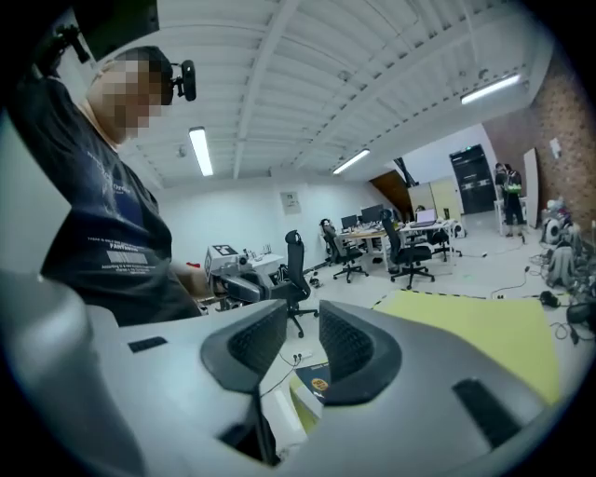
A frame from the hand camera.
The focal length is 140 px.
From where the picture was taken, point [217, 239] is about 2.894 m away.
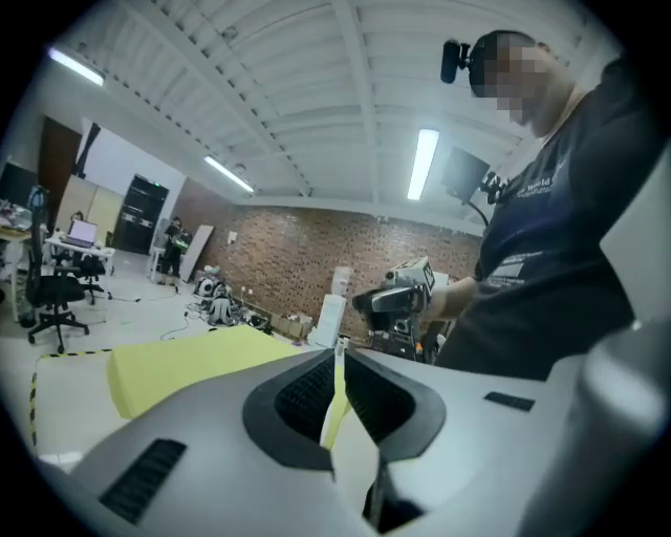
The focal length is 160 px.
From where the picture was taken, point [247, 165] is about 2.694 m away.
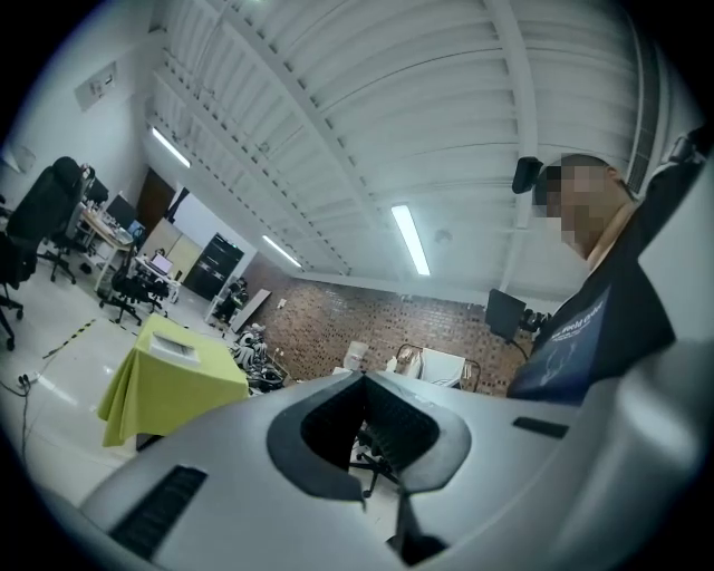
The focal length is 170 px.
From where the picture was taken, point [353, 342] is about 2.826 m away.
